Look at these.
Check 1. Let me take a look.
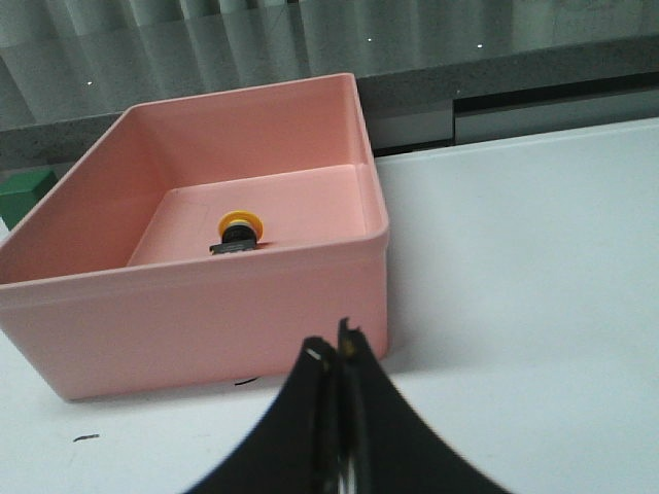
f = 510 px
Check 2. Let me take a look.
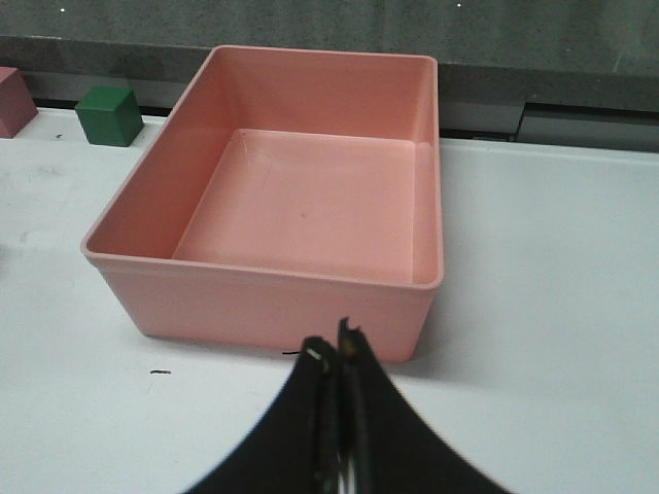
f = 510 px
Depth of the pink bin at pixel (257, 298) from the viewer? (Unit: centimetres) 34.4 centimeters
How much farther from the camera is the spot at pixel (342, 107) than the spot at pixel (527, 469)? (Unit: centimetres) 24.2 centimeters
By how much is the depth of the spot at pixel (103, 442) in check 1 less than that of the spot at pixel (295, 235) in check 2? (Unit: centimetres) 18.0 centimeters
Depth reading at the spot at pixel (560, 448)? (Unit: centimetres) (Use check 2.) 34.2 centimeters
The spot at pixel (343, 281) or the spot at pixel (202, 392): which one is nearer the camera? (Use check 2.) the spot at pixel (343, 281)
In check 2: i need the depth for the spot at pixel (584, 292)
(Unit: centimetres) 43.7 centimeters
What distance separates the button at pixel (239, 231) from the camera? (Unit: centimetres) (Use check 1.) 42.3 centimeters
